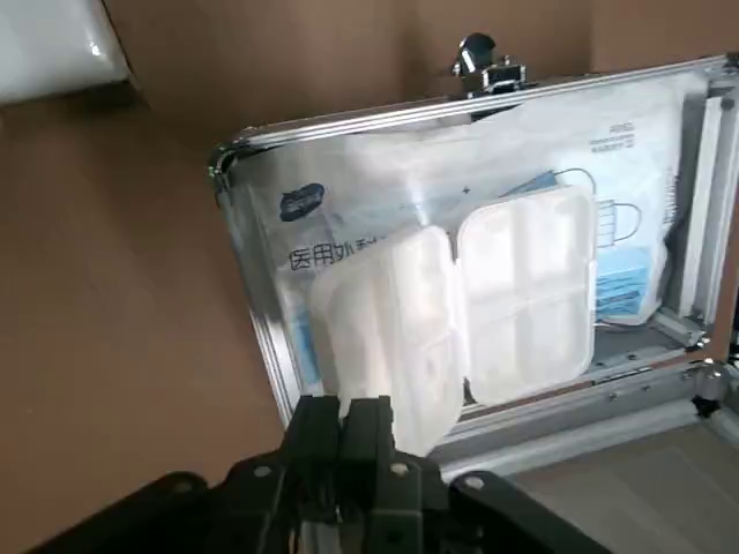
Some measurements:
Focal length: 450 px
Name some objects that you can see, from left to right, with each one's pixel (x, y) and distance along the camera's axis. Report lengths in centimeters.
1. white object: [47, 46]; 22.7 cm
2. surgical mask package: [318, 204]; 22.2 cm
3. white object: [550, 449]; 25.1 cm
4. white object: [710, 130]; 22.2 cm

